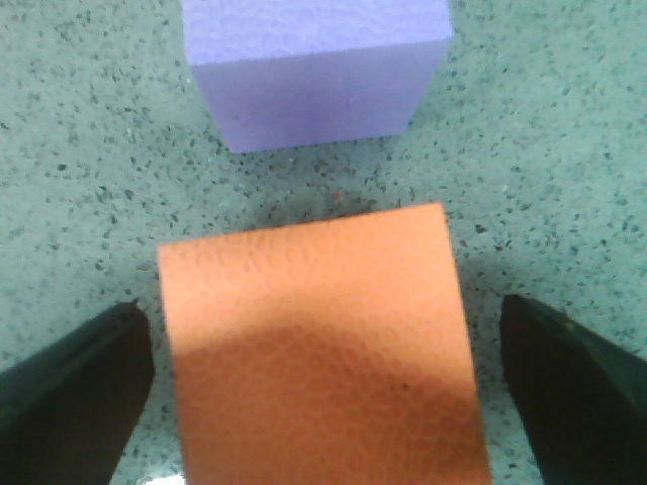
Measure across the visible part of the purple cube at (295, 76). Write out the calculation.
Real size ~ 5.9 cm
Edge pixels: (195, 76), (432, 76)
Size in pixels = 432 - 195 = 237 px
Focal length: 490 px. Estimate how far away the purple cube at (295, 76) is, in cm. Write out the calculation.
Distance from the camera = focal length * real size / size in pixels = 490 * 5.9 / 237 = 12.2 cm
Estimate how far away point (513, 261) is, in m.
0.16
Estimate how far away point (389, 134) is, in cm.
16.7
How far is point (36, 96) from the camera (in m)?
0.17
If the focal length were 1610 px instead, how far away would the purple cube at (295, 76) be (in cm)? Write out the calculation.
Distance from the camera = focal length * real size / size in pixels = 1610 * 5.9 / 237 = 40.1 cm
